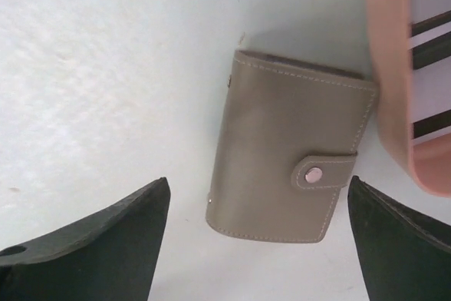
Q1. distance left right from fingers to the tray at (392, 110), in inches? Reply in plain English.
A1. To line the gripper up with the tray at (392, 110), it needs to move 2.7 in right.

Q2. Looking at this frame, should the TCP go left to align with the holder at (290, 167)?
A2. No.

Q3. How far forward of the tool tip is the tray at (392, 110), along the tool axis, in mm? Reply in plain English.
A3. The forward offset of the tray at (392, 110) from the gripper's fingertips along the approach axis is 41 mm.

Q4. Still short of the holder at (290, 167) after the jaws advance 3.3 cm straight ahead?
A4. No.

